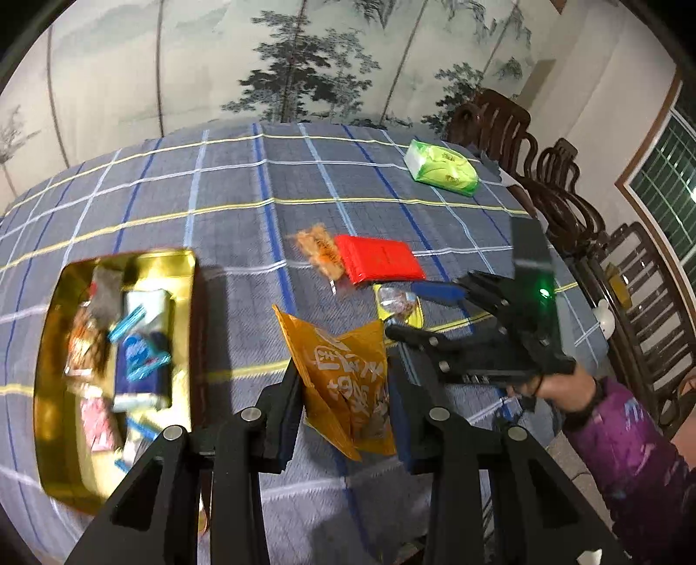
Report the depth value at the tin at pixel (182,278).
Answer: Somewhere near 24.6 cm.
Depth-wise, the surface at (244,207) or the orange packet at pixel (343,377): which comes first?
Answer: Closer: the orange packet at pixel (343,377)
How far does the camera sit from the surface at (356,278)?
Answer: Estimated at 27.4 cm.
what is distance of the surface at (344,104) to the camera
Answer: Depth: 94.4 cm.
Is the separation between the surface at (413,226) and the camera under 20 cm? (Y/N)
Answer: N
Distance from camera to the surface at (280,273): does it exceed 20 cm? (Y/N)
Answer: Y
